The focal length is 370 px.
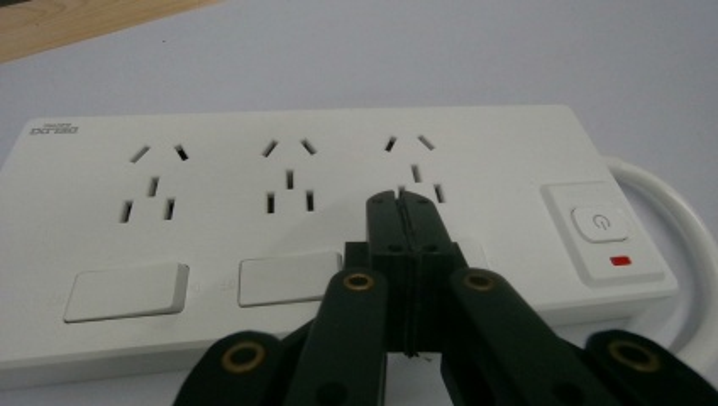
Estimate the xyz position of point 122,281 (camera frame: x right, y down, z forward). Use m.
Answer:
(-0.065, 0.021, 0.100)

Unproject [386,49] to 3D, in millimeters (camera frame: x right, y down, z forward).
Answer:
(16, -87, 209)

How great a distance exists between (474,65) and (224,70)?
5.37 inches

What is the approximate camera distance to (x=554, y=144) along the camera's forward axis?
0.143 m

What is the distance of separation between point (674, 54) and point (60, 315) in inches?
13.04

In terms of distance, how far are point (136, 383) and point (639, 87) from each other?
276mm

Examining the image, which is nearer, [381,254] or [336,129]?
[381,254]

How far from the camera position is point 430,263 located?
0.078m

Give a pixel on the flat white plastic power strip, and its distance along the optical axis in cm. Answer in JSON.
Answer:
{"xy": [254, 246], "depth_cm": 11.0}

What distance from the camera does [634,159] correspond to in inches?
6.97

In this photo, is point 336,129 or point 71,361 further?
point 336,129

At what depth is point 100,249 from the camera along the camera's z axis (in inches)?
4.16

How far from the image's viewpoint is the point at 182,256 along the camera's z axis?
4.18 inches

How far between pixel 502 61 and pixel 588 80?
1.97 inches

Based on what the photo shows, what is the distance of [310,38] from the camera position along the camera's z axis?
209mm

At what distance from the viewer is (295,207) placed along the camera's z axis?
0.118 metres

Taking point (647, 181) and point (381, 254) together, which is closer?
point (381, 254)

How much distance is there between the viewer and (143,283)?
100 mm
